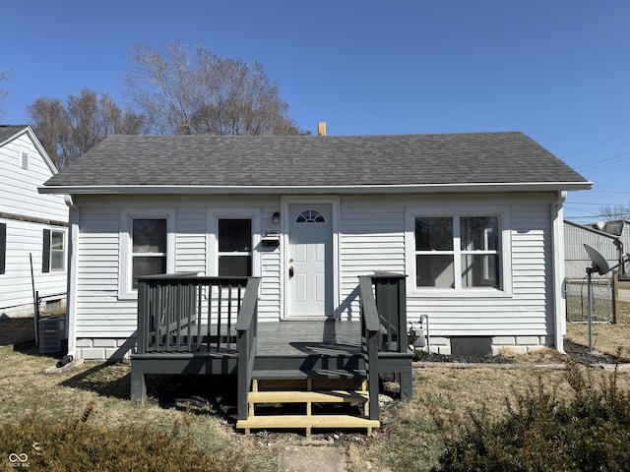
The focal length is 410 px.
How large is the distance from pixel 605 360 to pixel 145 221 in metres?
8.18

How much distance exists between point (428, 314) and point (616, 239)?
1346 inches

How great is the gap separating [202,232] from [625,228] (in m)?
40.9

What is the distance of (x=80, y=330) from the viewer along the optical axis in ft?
23.3

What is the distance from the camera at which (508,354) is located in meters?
7.05

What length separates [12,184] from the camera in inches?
450

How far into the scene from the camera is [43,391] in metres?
5.43

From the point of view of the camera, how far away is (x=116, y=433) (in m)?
2.71

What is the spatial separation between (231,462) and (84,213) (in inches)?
247

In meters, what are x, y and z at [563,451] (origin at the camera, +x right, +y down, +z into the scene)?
(1.31, 1.14, 2.16)

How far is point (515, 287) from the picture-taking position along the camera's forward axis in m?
7.16

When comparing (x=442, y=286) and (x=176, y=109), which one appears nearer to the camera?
(x=442, y=286)

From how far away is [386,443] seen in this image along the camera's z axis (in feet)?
13.2

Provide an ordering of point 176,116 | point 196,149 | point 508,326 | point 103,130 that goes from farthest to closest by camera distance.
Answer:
point 103,130 → point 176,116 → point 196,149 → point 508,326

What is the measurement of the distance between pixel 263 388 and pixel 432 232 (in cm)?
412

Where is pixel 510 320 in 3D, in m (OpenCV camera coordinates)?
(3.41, 1.47, 7.14)

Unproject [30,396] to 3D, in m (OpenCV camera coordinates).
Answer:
(-3.65, 2.06, 5.24)

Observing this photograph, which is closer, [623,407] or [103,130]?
[623,407]

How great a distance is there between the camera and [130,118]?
2680 cm

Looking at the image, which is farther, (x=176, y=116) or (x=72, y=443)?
(x=176, y=116)

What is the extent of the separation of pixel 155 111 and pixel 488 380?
22.3 meters

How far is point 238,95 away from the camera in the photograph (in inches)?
917

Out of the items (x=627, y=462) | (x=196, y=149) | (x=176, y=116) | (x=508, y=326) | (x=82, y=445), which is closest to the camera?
(x=627, y=462)
